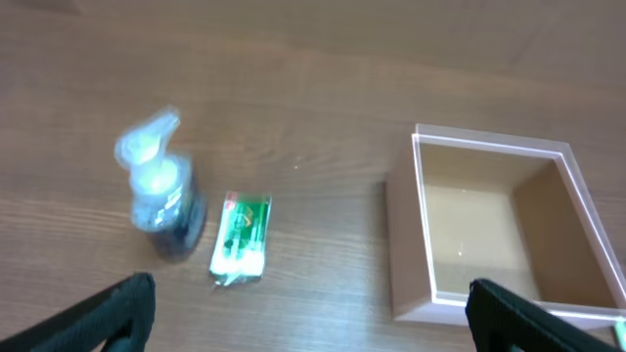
<question>Camera-to-box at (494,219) range? Use a full sentence.</question>
<answer>Relative to the camera, the box sits at a depth of 43.5 centimetres.</answer>
<question>Euclidean distance, fingertips → the bottle? Use a full sentence.</question>
<answer>The separation between the fingertips and the bottle measures 22.9 centimetres.</answer>
<question>how far is the box off the gripper centerline, left or right? Use a full sentence.</question>
<answer>Relative to the jaws, the side-to-side position of the box is 24.9 centimetres right.</answer>
